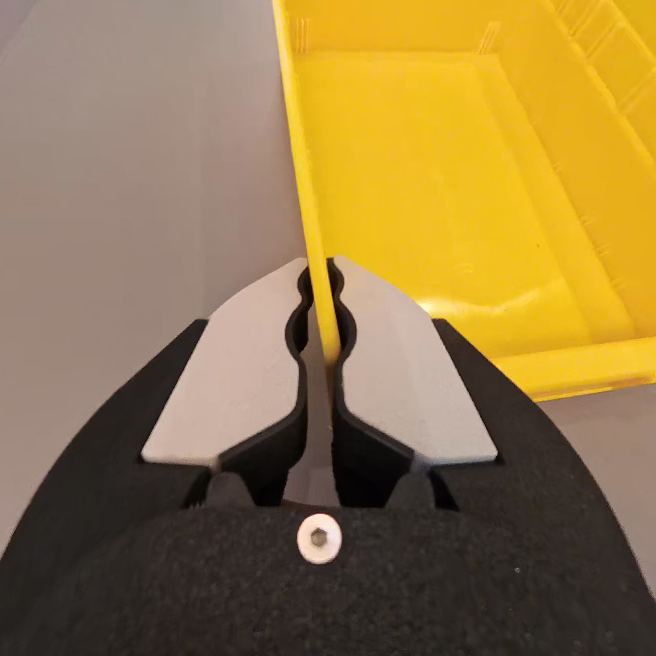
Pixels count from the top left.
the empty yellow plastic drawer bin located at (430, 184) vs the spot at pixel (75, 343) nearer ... The spot at pixel (75, 343)
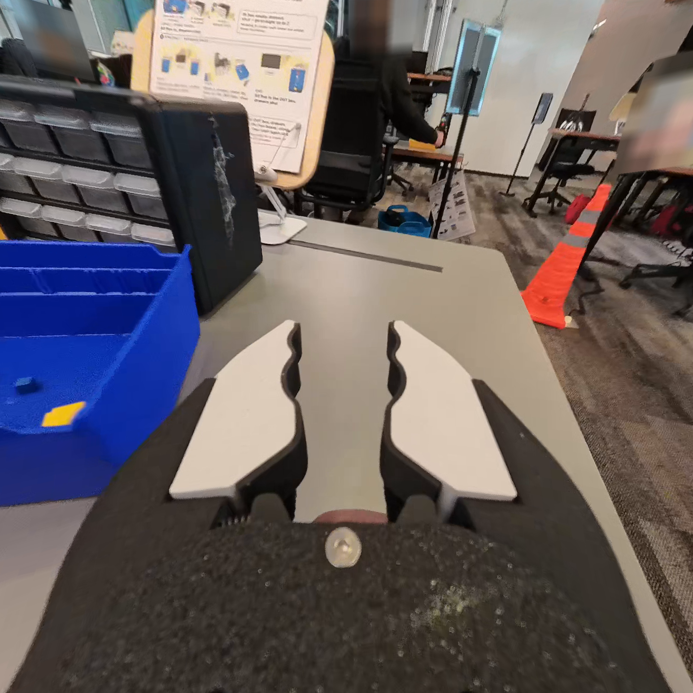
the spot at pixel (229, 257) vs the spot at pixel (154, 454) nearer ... The spot at pixel (154, 454)
